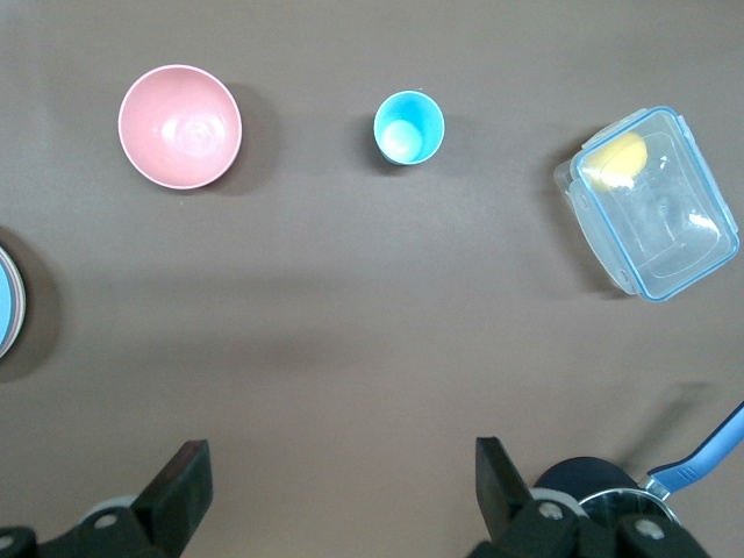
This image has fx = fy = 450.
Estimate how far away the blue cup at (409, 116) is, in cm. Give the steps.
True size ≈ 8.6 cm
Edge pixels: (409, 91), (409, 164)
Apparent size = 164 − 91 = 73 px
Depth = focal length × true size ÷ apparent size = 450 × 8.6 ÷ 73 = 53.0 cm
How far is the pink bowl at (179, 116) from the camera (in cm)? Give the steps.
True size ≈ 13.7 cm
Edge pixels: (180, 65), (180, 188)
Apparent size = 188 − 65 = 123 px
Depth = focal length × true size ÷ apparent size = 450 × 13.7 ÷ 123 = 50.1 cm
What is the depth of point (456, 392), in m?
0.60
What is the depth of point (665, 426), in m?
0.62
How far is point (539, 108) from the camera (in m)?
0.56
